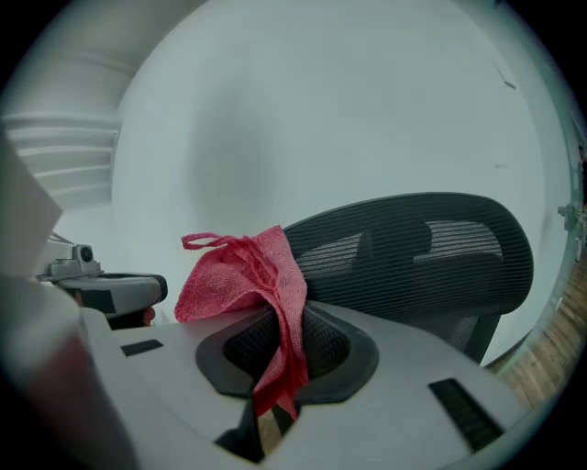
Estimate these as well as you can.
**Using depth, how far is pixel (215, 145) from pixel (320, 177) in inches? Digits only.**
10.1

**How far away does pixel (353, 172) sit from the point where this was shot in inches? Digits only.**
8.3

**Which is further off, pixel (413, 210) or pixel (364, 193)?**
pixel (364, 193)

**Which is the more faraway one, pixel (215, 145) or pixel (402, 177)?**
pixel (215, 145)

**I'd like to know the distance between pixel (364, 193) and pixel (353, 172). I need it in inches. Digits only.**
1.6

